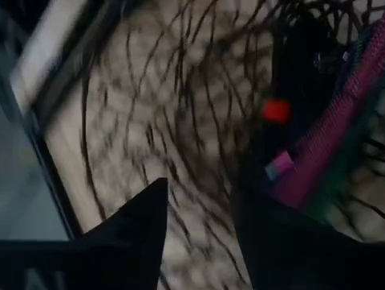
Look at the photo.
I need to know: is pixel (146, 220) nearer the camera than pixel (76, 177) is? Yes.
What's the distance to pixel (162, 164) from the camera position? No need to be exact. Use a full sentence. From the viewpoint of this photo, pixel (162, 164) is 0.35 meters away.
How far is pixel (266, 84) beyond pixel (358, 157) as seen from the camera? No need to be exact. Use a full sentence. Behind pixel (358, 157), at a greater camera distance, sits pixel (266, 84), by 0.04 meters.
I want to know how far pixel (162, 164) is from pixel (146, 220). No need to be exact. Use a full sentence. The direct distance between pixel (162, 164) and pixel (146, 220) works out to 0.28 meters.
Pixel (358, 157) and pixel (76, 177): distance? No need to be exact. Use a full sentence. distance from pixel (358, 157) to pixel (76, 177) is roughly 0.42 meters
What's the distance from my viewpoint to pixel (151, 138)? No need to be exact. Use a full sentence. Pixel (151, 138) is at a depth of 0.36 meters.
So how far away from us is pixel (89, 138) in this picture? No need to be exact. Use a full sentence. The distance between the lens and pixel (89, 138) is 0.43 meters.
